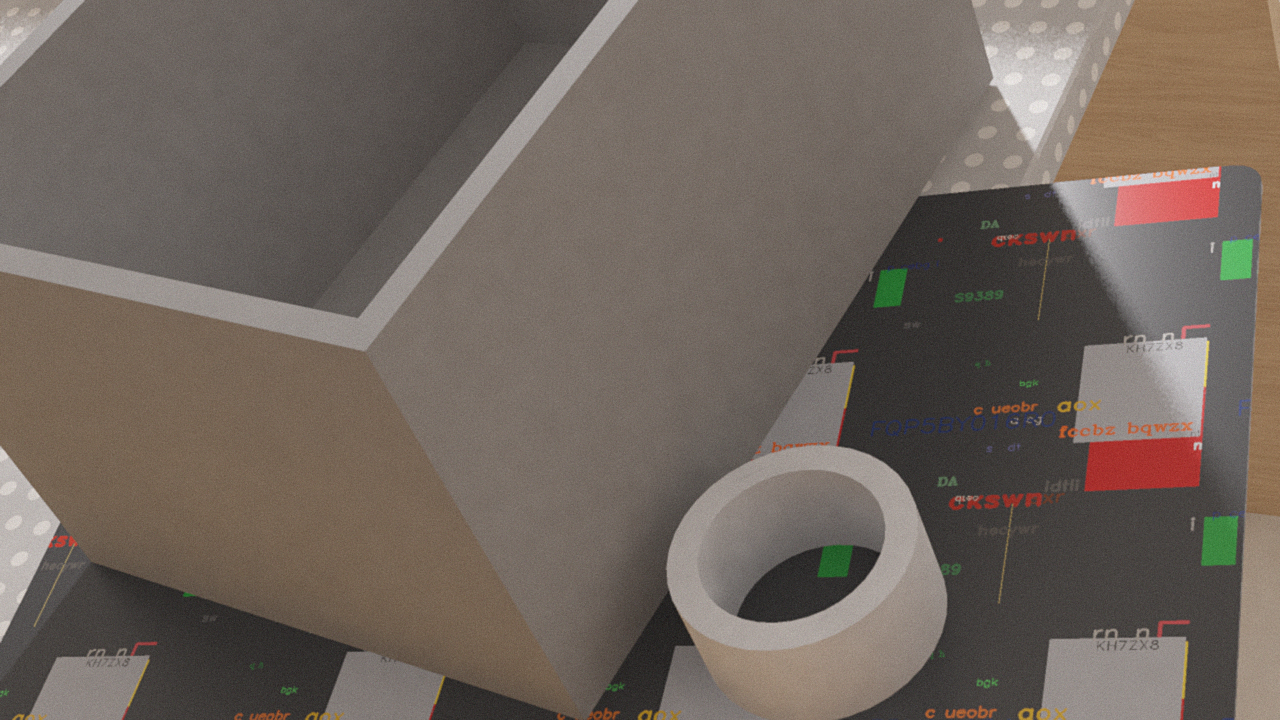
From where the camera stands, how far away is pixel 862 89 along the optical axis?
99.2cm

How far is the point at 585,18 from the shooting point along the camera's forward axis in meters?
1.20

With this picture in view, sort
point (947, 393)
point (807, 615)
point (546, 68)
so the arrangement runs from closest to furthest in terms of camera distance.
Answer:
point (807, 615) → point (947, 393) → point (546, 68)

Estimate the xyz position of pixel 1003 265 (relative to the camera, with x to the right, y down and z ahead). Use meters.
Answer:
(0.164, -0.043, 0.999)

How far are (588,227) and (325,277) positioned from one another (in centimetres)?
33.7

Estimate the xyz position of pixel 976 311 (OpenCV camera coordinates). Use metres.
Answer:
(0.150, -0.022, 0.984)

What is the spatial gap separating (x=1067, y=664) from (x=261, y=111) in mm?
492

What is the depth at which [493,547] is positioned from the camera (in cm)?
82.7

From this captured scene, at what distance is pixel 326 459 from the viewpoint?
0.83 metres

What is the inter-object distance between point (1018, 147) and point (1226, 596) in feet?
0.97

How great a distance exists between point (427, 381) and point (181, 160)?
32.5cm

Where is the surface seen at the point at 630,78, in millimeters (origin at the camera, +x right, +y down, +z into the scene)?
(-4, -108, 848)

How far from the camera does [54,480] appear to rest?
1.01 m

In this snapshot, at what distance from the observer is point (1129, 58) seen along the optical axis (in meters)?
1.39

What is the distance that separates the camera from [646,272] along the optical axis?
87.8 centimetres

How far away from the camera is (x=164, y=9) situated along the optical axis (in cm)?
102.8

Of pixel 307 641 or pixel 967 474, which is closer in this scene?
pixel 967 474

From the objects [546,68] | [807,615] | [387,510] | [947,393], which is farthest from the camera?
[546,68]

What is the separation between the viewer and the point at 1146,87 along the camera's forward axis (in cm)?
140.6

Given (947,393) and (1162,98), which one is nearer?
(947,393)

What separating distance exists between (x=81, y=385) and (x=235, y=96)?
0.22 metres

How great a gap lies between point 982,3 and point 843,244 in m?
0.21
